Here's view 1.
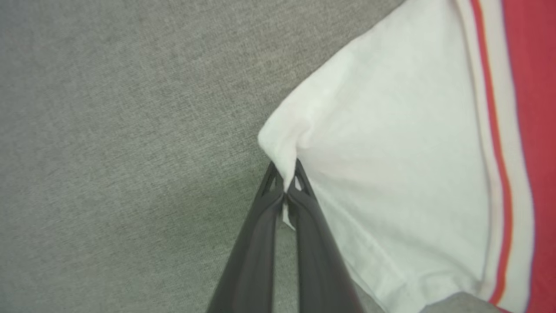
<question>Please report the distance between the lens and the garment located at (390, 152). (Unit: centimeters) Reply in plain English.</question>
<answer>The estimated depth of the garment located at (390, 152) from the camera is 10.3 centimeters.</answer>
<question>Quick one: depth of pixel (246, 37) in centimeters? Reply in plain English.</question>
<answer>Pixel (246, 37) has a depth from the camera of 9.7 centimeters.</answer>
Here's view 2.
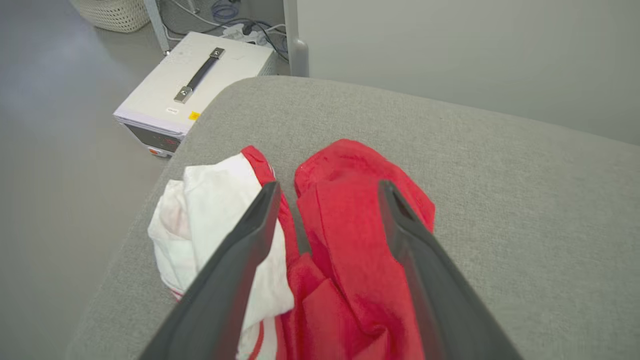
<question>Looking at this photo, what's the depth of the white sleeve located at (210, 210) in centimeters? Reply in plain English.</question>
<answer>Along the camera's viewing axis, the white sleeve located at (210, 210) is 15.4 centimeters out.</answer>
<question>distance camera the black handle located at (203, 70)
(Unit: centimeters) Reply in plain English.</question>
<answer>The camera depth at the black handle located at (203, 70) is 57.8 centimeters.</answer>
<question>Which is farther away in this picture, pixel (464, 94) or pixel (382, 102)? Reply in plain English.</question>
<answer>Depth comparison of pixel (464, 94) and pixel (382, 102): the farther is pixel (464, 94).</answer>
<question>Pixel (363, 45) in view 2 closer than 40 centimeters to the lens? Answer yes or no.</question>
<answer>no</answer>
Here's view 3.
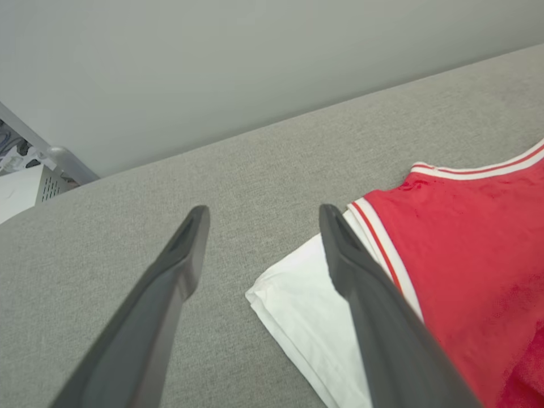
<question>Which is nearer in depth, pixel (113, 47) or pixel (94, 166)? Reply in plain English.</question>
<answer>Weighing pixel (113, 47) against pixel (94, 166) for camera distance, the nearer is pixel (113, 47).</answer>
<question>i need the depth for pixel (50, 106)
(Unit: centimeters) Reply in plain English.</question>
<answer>Pixel (50, 106) lies at roughly 44.0 centimeters from the camera.</answer>
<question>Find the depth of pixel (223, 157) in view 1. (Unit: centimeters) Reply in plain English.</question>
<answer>Along the camera's viewing axis, pixel (223, 157) in view 1 is 10.4 centimeters out.</answer>
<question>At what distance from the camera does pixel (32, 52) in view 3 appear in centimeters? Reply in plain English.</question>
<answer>The camera sees pixel (32, 52) in view 3 at a depth of 35.9 centimeters.</answer>
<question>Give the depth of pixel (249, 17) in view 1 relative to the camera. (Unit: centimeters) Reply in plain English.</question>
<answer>Pixel (249, 17) in view 1 appears at a camera distance of 9.6 centimeters.</answer>
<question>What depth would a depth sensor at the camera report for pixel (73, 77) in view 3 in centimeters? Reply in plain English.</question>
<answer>Seen from the camera, pixel (73, 77) in view 3 lies at a depth of 40.6 centimeters.</answer>
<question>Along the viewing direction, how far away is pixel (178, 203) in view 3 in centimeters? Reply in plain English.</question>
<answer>The image puts pixel (178, 203) in view 3 at a depth of 28.6 centimeters.</answer>
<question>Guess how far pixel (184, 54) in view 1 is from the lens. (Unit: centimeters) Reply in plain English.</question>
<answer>The distance between the lens and pixel (184, 54) in view 1 is 10.0 centimeters.</answer>
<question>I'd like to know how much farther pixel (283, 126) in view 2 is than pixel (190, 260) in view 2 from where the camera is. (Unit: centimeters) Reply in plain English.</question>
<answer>Compared with pixel (190, 260) in view 2, pixel (283, 126) in view 2 is farther from the lens by 13.2 centimeters.</answer>
